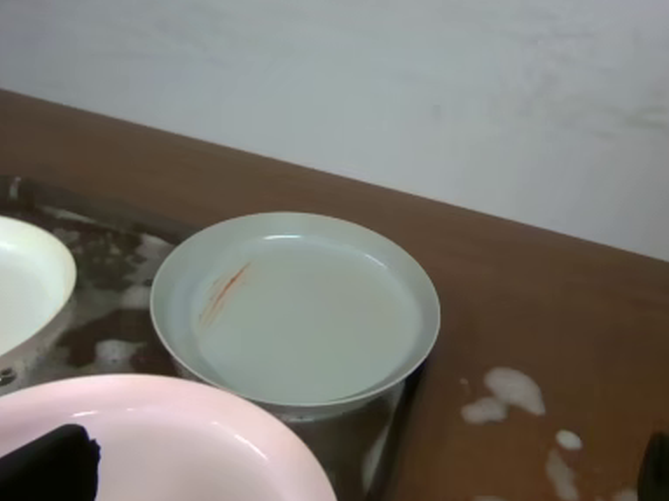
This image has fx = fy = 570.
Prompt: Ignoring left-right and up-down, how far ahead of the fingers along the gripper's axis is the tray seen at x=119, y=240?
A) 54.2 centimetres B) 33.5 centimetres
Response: B) 33.5 centimetres

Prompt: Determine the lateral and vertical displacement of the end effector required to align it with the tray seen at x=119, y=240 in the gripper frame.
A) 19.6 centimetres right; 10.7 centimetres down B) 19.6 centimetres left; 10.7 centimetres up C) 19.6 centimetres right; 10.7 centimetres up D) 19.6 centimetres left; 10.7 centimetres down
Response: D) 19.6 centimetres left; 10.7 centimetres down

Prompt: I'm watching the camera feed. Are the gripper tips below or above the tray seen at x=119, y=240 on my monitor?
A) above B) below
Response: B) below

